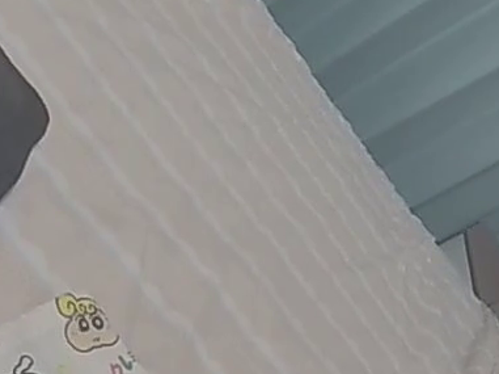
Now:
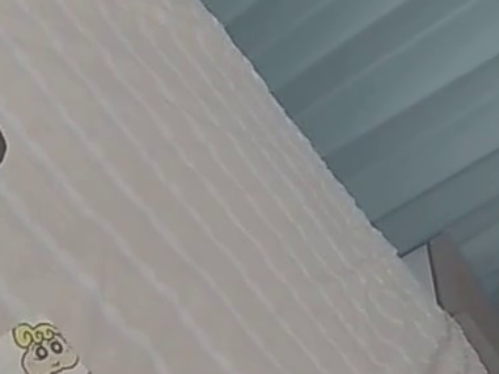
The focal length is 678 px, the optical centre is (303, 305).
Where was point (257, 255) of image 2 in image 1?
[298, 238]
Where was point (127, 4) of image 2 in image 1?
out of view
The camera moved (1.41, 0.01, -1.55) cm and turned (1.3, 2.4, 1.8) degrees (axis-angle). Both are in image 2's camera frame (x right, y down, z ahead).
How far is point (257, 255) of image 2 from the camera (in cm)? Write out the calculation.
In image 1: (298, 238)
Lens distortion: small
With the camera's turn undone = (298, 238) rotated by (-1.3, -2.4, -1.8) degrees = (268, 254)
Disparity in x = 268 - 257 = 11 px
Pixels from centre = 268 - 303 = -35 px
Depth = (focal length · move right - pixels from centre · move ahead) / disparity = (678 · 1.41 - (-35) · (-1.55)) / 11 = (955.98 - 54.25) / 11 = 901.73 / 11 = 82.0 cm
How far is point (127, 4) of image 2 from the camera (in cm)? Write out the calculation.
In image 1: out of view, so can't triangulate
Depth by eye ≈ 85.4 cm
